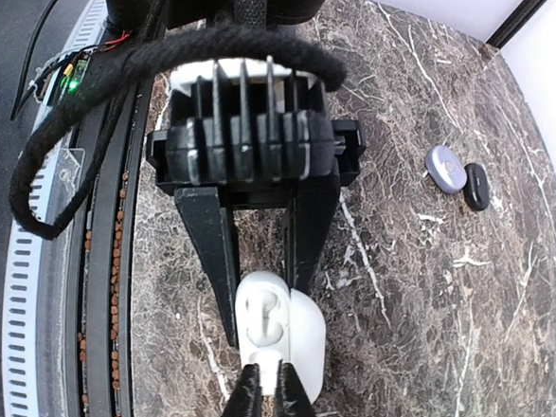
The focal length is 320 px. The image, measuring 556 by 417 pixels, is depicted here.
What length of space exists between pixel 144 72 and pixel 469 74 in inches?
24.44

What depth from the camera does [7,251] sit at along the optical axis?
22.6 cm

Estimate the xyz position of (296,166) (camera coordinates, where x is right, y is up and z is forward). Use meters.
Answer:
(0.004, 0.008, 0.062)

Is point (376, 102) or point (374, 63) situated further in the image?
point (374, 63)

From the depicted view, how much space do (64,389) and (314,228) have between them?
0.25m

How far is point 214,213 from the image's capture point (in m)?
0.13

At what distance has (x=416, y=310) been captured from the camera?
0.31 m

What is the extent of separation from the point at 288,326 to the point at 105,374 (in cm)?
19.6

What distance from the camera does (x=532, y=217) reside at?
0.41m

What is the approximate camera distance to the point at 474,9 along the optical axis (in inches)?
21.82

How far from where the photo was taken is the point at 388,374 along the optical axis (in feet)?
0.91

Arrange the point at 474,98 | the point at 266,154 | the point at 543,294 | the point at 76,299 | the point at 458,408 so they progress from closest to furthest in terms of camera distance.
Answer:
the point at 266,154 < the point at 76,299 < the point at 458,408 < the point at 543,294 < the point at 474,98

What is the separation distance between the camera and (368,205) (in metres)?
0.34

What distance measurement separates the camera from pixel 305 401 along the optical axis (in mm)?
69

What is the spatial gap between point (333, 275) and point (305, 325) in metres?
0.18

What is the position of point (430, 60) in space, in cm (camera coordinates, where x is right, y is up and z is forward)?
(25.9, 25.0, 47.0)

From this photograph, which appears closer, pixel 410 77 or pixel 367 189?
pixel 367 189

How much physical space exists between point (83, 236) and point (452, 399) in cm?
41.5

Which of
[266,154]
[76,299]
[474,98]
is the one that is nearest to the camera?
[266,154]

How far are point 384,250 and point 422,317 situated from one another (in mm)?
85

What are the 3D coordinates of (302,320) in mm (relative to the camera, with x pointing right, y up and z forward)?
(10, -44, 122)

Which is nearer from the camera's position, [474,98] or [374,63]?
[374,63]

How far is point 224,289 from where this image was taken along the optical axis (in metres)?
0.14
